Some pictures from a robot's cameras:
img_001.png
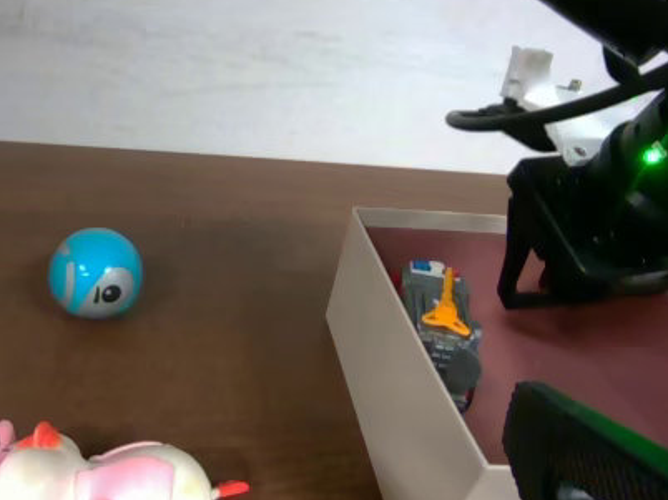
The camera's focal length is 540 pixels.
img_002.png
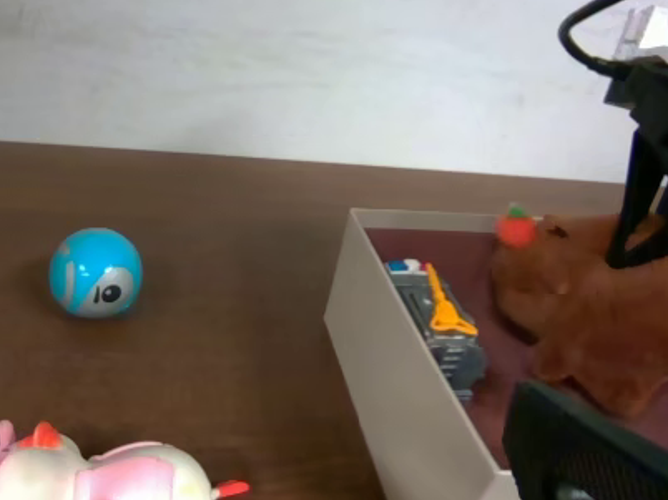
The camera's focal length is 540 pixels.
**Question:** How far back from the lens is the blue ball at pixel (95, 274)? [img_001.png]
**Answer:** 13.0 inches

